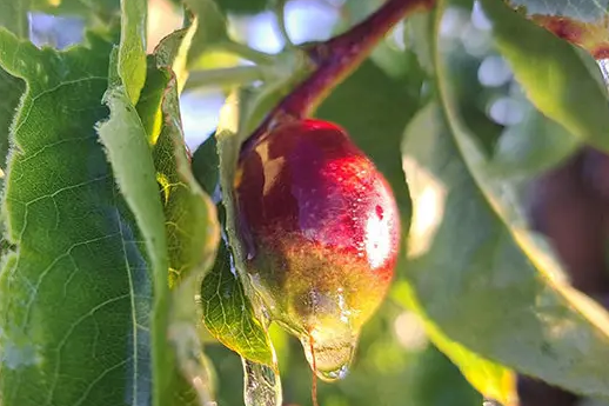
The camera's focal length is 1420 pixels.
The longest visible dimension of the red fruit @ [316, 234] is 2.7 cm.
The real width of the red fruit @ [316, 234] is roughly 1.7 cm.
From where the picture was taken, the red fruit @ [316, 234] is about 14.9 cm away.
